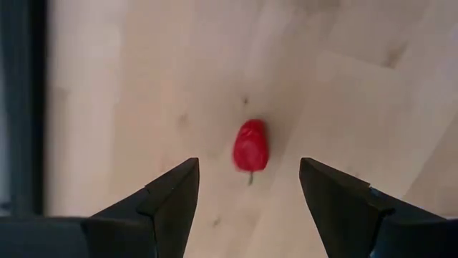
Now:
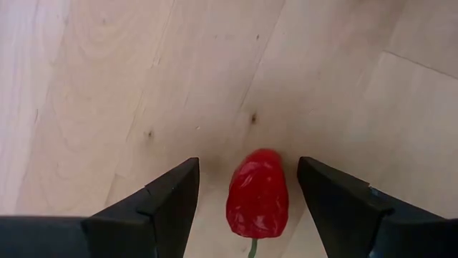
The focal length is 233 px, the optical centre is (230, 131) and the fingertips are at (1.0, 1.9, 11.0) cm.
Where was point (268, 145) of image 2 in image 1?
[256, 115]
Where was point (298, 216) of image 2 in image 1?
[282, 152]
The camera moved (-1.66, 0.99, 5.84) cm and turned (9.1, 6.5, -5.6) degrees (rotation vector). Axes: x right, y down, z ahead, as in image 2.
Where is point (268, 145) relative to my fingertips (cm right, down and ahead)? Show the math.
In image 1: (256, 115)
Lens distortion: small
Corrected for the turn = (256, 115) rotated by (-9.1, -6.5, 5.6) degrees = (229, 153)
Parallax in x = 229 - 268 = -39 px
Pixels from centre = 229 - 230 = -1 px
Depth = (focal length * move right - pixels from centre * move ahead) / parallax = (233 * (-1.66) - (-1) * 5.84) / (-39) = (-386.78 - (-5.84)) / (-39) = -380.94 / (-39) = 9.8 cm
Right of the camera = (x - centre x) * depth / focal length = (268 - 230) * 9.8 / 233 = 1.6 cm
Down from the camera = (y - centre y) * depth / focal length = (145 - 131) * 9.8 / 233 = 0.6 cm
Offset = (right, down, depth) - fingertips = (1.6, 0.6, 9.8) - (1.0, 1.9, 11.0) = (0.6, -1.3, -1.2) cm
Is that point where the fingertips would close? maybe
